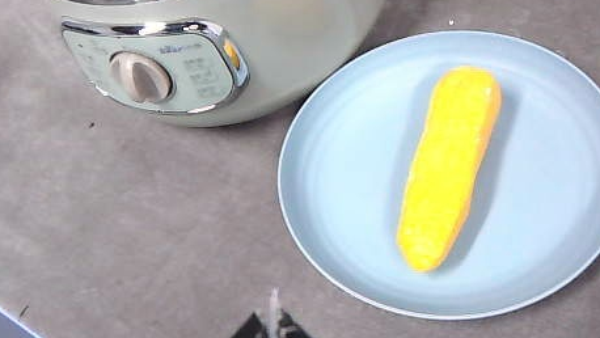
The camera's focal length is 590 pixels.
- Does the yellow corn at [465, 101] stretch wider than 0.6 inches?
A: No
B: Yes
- B: Yes
